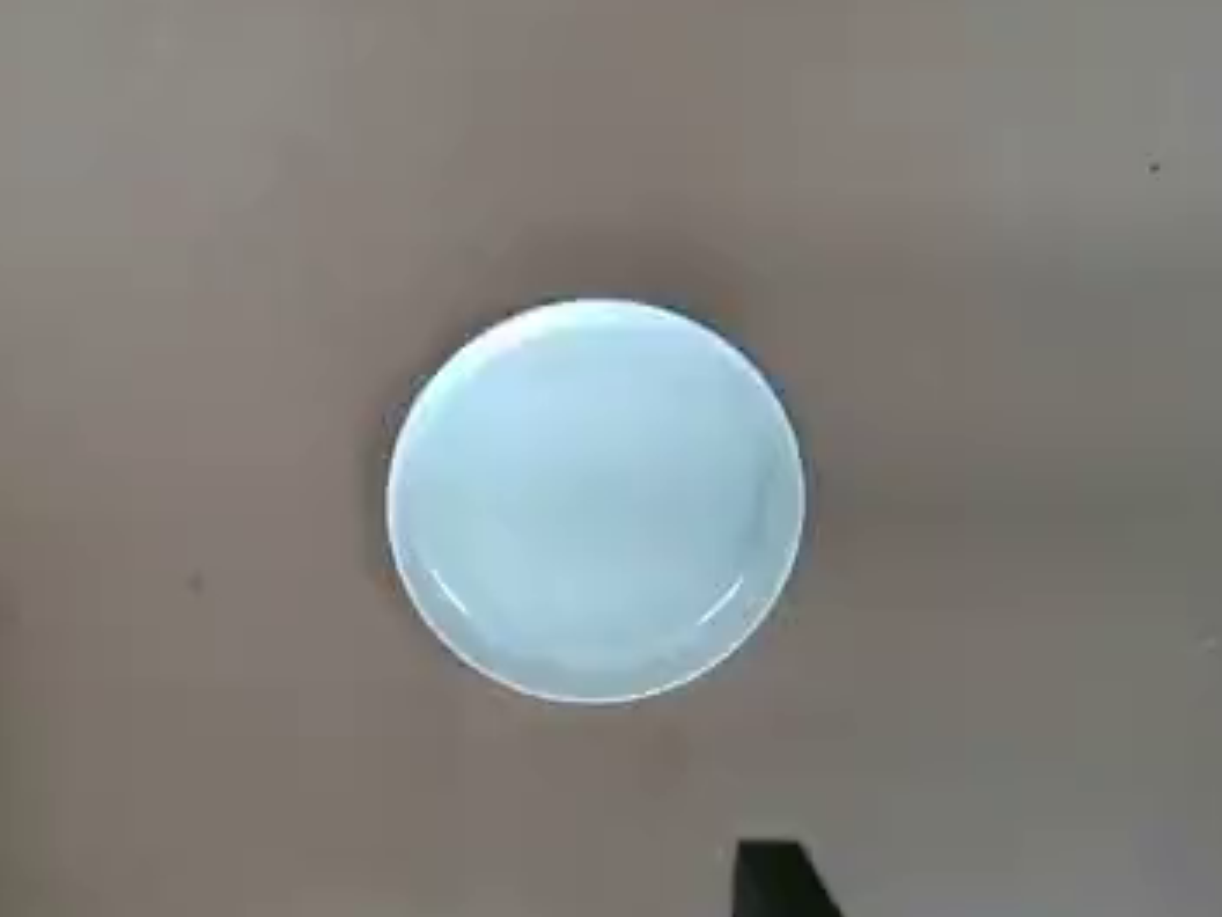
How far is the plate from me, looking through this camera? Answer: Around 611 millimeters.
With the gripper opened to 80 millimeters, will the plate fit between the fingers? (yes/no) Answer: no
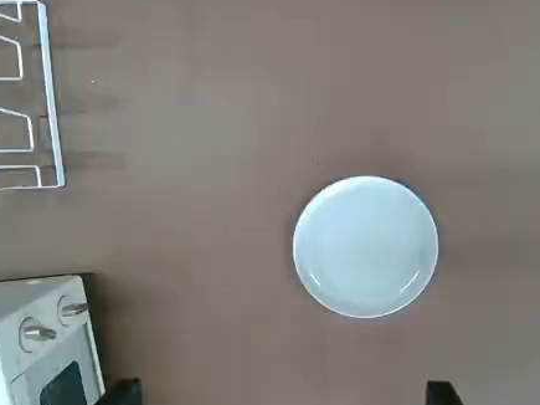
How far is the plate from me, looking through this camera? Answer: Around 629 millimeters.
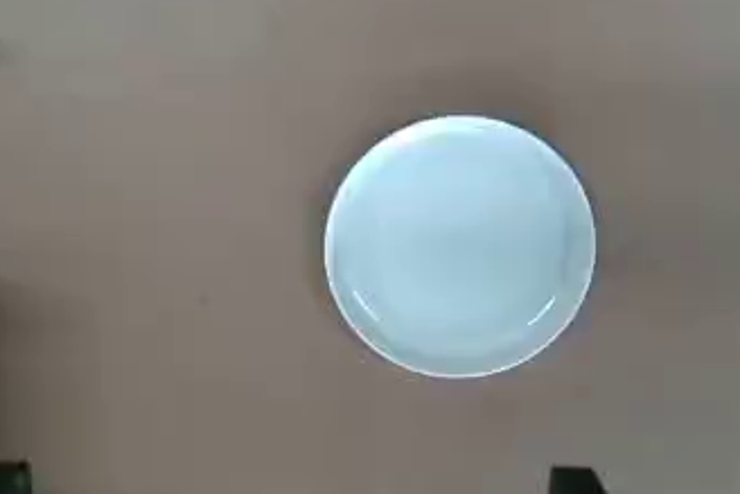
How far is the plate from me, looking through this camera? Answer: Around 611 millimeters.
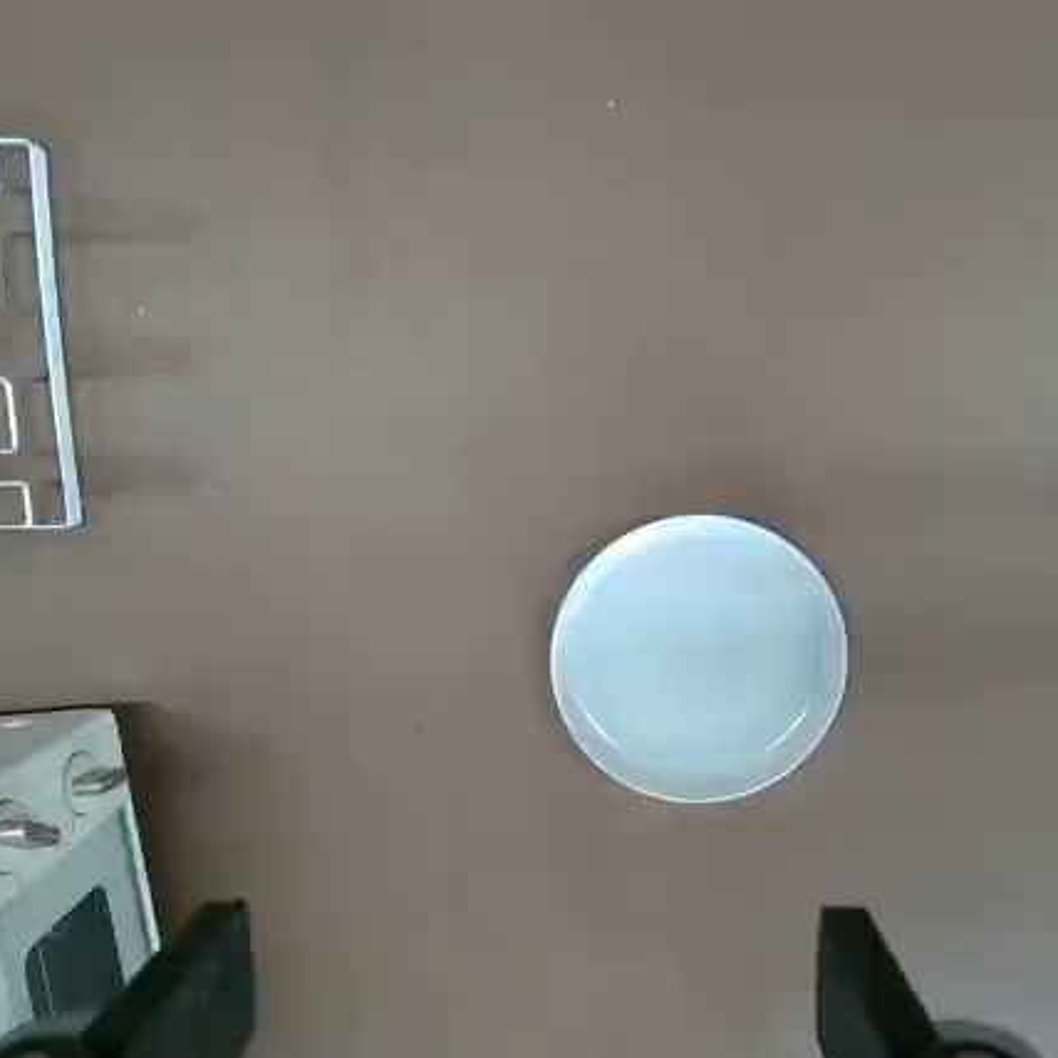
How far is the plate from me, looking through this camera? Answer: Around 614 millimeters.
